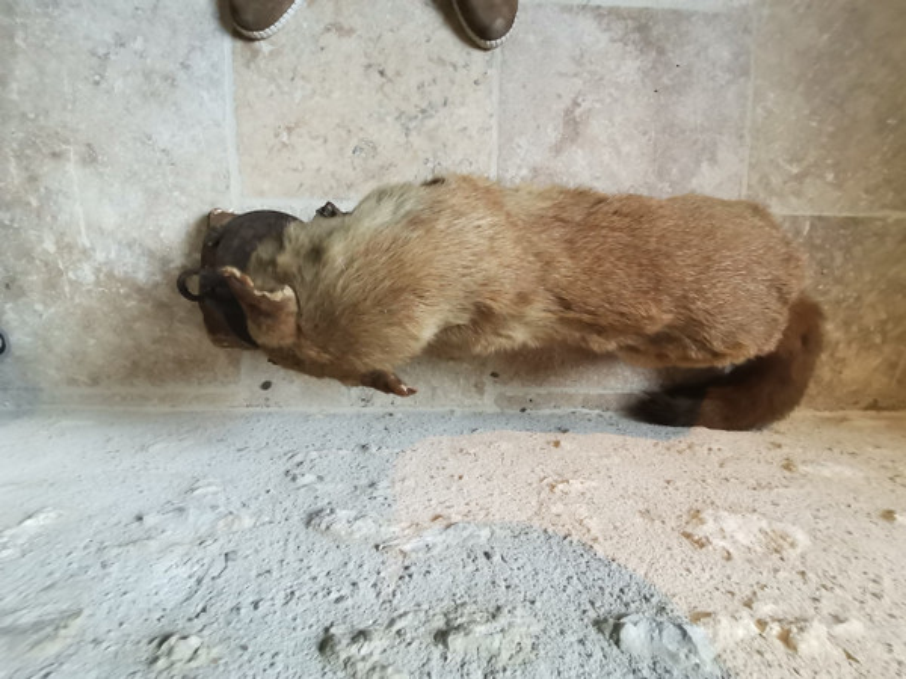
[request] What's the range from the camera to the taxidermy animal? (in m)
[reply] 0.814
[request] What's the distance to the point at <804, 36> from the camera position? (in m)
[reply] 1.061
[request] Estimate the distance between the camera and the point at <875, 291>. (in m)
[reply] 1.151
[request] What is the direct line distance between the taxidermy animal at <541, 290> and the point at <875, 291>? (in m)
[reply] 0.718
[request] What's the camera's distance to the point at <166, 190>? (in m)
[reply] 1.021
